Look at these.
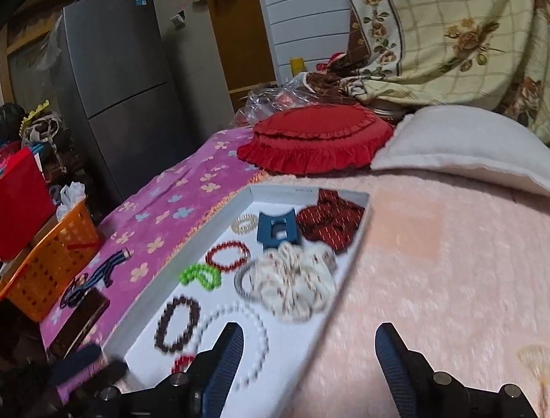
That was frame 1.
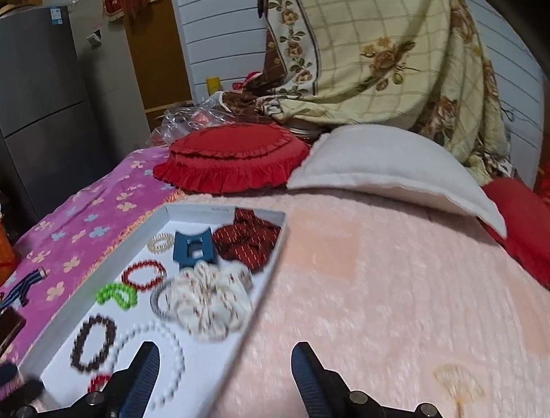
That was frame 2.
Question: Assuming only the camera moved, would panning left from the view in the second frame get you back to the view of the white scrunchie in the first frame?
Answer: Yes.

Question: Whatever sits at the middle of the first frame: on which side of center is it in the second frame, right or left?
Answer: Left.

